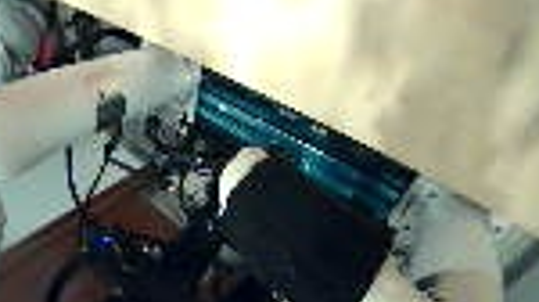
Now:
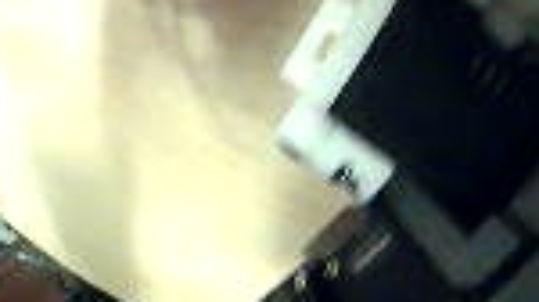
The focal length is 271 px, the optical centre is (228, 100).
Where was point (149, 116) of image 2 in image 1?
out of view
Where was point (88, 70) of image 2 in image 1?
out of view
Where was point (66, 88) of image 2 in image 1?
out of view
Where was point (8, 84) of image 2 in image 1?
out of view
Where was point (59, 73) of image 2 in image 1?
out of view
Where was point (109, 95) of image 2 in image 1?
out of view
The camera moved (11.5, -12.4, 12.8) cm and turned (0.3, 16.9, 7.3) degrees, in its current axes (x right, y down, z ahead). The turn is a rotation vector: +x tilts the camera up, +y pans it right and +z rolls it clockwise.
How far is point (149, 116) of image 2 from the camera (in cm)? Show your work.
In image 1: out of view, so can't triangulate
Depth by eye ≈ 8.4 cm
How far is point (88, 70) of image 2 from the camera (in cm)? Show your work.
In image 1: out of view, so can't triangulate
Depth by eye ≈ 8.4 cm
